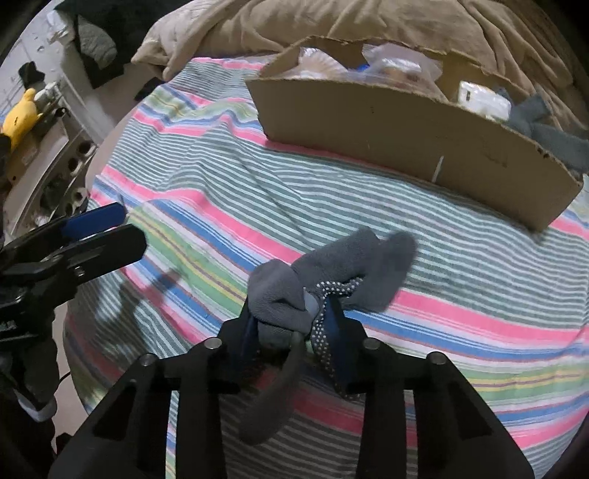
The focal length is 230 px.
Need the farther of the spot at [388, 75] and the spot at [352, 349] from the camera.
It would be the spot at [388, 75].
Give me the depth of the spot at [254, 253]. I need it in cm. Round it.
15 centimetres from the camera.
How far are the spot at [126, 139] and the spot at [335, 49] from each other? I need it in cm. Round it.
Around 30 centimetres.
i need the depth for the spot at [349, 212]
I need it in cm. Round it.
Maybe 14 centimetres.
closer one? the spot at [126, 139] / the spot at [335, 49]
It's the spot at [335, 49].
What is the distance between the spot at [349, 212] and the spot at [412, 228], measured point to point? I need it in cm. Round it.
4 centimetres
